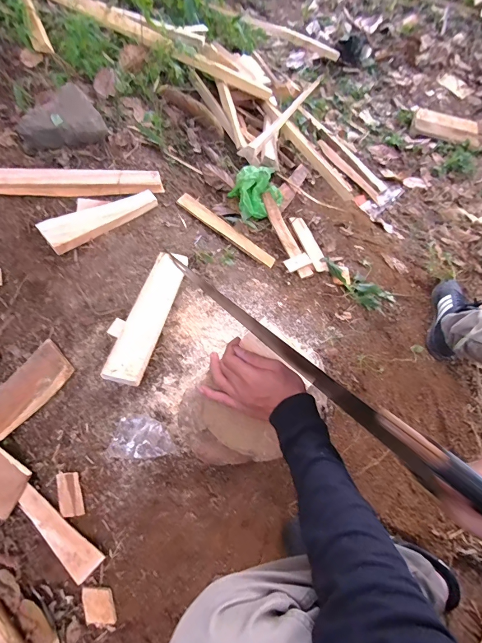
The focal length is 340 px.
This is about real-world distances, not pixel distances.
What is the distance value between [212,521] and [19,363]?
1.521ft

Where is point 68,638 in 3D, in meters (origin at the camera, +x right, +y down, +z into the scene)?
(-0.310, 0.570, 0.610)

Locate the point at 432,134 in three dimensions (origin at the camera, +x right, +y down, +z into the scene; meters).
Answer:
(0.890, -0.869, 1.577)

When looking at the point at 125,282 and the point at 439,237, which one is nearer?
the point at 125,282

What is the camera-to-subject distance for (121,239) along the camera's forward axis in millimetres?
745

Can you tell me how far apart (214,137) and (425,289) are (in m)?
0.796

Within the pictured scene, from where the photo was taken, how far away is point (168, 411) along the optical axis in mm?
622

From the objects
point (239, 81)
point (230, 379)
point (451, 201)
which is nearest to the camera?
point (230, 379)

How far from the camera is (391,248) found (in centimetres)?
106.9

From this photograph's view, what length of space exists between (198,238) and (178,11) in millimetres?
1029

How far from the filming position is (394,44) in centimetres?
197.6

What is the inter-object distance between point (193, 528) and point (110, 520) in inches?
5.75

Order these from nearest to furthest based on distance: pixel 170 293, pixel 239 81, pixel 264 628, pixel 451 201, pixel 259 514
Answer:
pixel 264 628 → pixel 259 514 → pixel 170 293 → pixel 239 81 → pixel 451 201

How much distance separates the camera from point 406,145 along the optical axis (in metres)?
1.534

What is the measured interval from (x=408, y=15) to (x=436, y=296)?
7.063ft

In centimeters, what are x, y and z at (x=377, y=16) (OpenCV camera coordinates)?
(81.4, -181.2, 201.3)

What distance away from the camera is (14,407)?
2.093ft

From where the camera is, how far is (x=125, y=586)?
58.0 cm

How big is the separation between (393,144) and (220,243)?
1.157 metres

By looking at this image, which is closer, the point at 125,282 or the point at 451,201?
the point at 125,282

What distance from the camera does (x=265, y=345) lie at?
0.493 m

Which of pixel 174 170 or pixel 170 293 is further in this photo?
pixel 174 170

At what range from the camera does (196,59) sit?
1.087 meters
